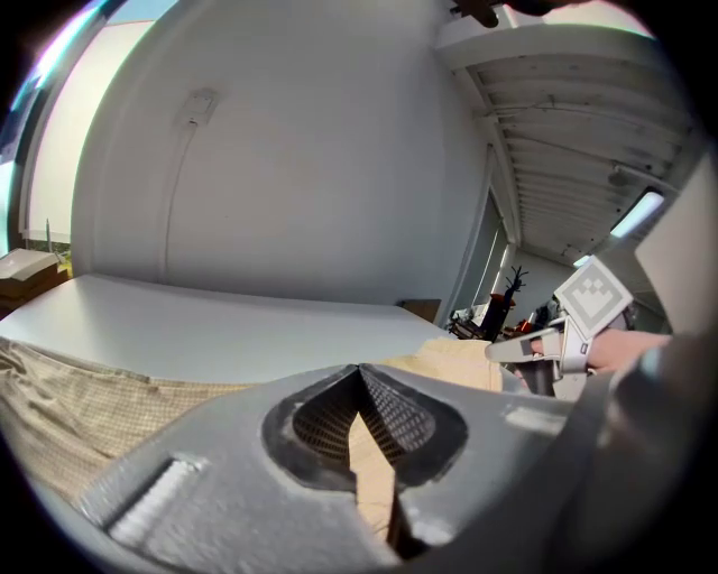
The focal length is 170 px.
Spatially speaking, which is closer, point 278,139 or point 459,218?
point 278,139

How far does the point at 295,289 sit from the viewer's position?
1.931 ft

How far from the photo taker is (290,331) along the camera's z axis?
1.138 feet

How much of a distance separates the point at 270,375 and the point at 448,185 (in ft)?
4.182

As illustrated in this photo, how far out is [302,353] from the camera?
0.950 ft

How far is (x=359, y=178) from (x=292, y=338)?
0.597m

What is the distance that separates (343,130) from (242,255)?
552 millimetres

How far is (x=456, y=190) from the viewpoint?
3.307ft

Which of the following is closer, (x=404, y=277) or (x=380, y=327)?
(x=380, y=327)

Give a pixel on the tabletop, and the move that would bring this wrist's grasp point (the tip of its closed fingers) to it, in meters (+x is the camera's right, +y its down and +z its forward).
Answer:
[224, 325], offset (-0.276, 0.033, 0.173)

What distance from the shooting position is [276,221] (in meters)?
0.482

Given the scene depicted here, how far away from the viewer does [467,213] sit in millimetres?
1221

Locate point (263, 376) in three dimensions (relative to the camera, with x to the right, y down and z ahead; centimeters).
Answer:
(-14.0, 13.8, 21.2)

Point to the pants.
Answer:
[67, 404]

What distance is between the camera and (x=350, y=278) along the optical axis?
72.4 cm

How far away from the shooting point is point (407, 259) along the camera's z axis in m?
0.919

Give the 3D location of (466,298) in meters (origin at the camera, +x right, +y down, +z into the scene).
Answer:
(1.731, 0.255, 2.441)

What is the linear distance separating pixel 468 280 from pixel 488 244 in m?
0.868

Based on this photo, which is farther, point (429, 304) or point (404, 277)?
point (429, 304)
